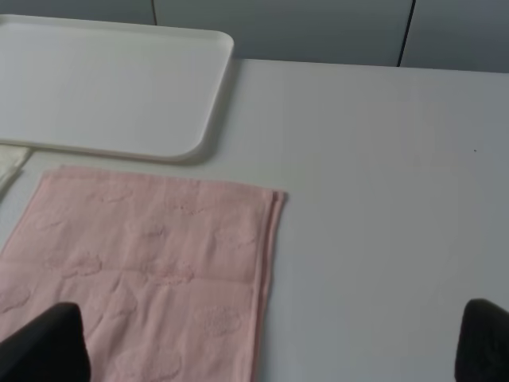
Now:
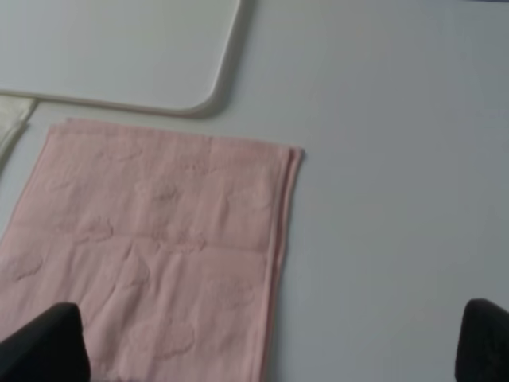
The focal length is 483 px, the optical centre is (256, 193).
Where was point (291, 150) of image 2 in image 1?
[274, 192]
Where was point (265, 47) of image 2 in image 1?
[247, 107]
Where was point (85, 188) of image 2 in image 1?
[76, 226]
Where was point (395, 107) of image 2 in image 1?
[367, 156]
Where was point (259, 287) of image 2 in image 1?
[246, 315]
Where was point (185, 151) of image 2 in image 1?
[174, 193]
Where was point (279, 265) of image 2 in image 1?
[265, 294]
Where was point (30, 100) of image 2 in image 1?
[25, 149]
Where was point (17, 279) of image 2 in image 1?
[3, 311]
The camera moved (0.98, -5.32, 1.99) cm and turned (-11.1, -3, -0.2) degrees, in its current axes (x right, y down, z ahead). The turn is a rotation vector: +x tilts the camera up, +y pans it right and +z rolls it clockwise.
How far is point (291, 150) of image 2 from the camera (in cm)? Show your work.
Match in image 1: (274, 192)
Lens distortion: small
Corrected for the turn = (274, 192) rotated by (11.1, 3, 0.2) degrees = (300, 97)
Shift in y = 97 - 150 = -53 px
Pixels from centre = 97 - 193 = -96 px
Depth = (focal length * move down - pixels from centre * move ahead) / shift = (483 * (-5.32) - (-96) * 1.99) / (-53) = (-2569.56 - (-191.04)) / (-53) = -2378.52 / (-53) = 44.9 cm
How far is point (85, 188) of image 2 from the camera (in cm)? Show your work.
Match in image 1: (76, 226)
Lens distortion: small
Corrected for the turn = (76, 226) rotated by (11.1, 3, 0.2) degrees = (103, 132)
Shift in y = 132 - 188 = -56 px
Pixels from centre = 132 - 193 = -61 px
Depth = (focal length * move down - pixels from centre * move ahead) / shift = (483 * (-5.32) - (-61) * 1.99) / (-56) = (-2569.56 - (-121.39)) / (-56) = -2448.17 / (-56) = 43.7 cm
